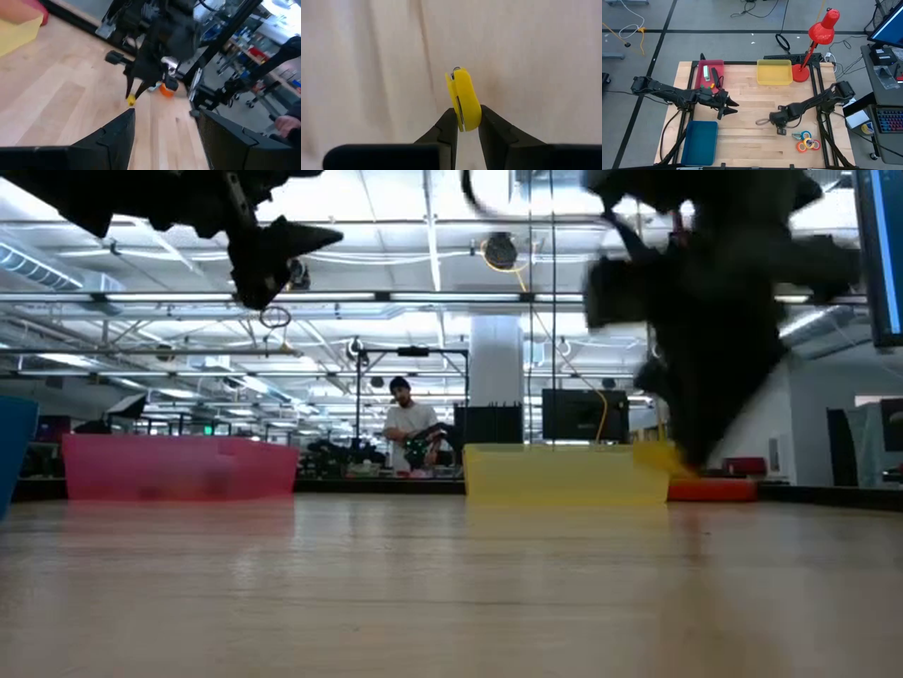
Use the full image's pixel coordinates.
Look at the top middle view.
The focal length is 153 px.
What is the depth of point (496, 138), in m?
0.069
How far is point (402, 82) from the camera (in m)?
0.141
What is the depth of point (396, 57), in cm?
13.9
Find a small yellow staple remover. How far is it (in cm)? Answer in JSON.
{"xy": [463, 99], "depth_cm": 9.1}
